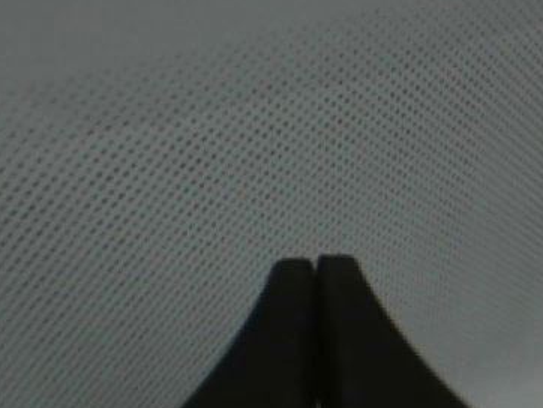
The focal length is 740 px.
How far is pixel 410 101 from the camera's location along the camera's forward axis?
18.7cm

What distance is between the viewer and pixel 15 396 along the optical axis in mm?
187

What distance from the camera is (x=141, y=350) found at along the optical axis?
196 mm

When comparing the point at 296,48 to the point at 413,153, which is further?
the point at 413,153

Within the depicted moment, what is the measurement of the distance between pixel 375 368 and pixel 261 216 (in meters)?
0.10

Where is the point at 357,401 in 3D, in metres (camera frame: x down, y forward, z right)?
(0.021, 0.080, 0.009)

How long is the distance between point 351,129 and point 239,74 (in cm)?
3.6

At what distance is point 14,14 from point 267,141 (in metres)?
0.06

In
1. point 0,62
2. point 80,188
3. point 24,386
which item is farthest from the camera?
point 24,386

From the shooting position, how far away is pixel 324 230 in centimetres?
19.9

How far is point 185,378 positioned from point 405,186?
79mm

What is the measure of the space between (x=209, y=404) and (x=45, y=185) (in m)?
0.09

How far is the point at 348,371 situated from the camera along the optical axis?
0.282 feet

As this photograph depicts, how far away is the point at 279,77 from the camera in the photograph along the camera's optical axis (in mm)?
168

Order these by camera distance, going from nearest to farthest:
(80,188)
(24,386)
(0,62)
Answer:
1. (0,62)
2. (80,188)
3. (24,386)

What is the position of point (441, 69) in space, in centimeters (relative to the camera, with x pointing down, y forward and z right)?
(-3.4, 18.6, 4.4)

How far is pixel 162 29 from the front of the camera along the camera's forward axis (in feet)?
0.49

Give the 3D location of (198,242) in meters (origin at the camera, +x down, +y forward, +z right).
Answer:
(0.009, 0.184, -0.018)

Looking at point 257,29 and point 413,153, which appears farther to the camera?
point 413,153

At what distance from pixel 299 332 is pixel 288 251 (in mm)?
103

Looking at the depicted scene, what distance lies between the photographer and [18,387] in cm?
18.6

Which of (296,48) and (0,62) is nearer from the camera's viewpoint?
(0,62)

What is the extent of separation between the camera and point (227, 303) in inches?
7.83
